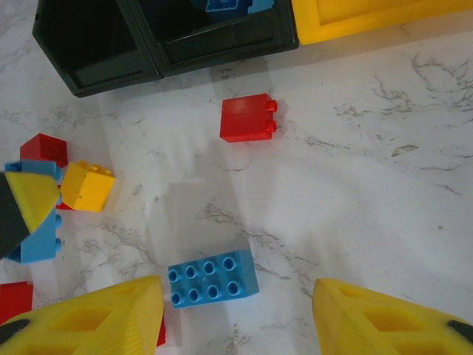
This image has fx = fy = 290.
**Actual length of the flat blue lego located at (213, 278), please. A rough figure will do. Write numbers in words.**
Seven centimetres

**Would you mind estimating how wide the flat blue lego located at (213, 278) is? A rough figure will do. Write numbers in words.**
Three centimetres

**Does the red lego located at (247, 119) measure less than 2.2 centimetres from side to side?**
No

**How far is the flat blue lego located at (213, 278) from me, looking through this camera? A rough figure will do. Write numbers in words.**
Twenty centimetres

